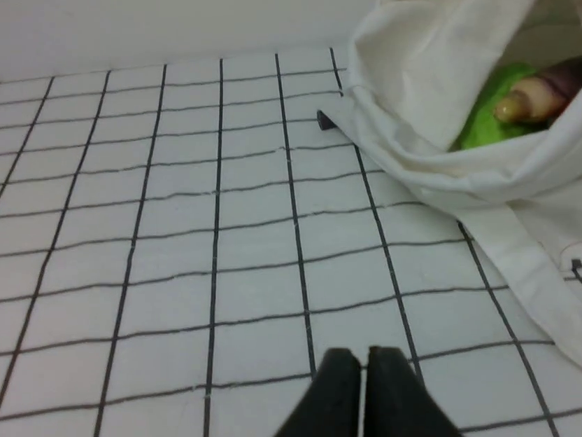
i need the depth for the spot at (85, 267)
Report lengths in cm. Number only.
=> 35.7
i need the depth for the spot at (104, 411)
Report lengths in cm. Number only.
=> 28.0
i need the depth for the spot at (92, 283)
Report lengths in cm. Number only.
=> 34.6
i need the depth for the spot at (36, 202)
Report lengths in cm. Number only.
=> 41.0
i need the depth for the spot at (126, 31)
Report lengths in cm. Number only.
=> 53.5
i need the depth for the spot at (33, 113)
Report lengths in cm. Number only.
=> 50.5
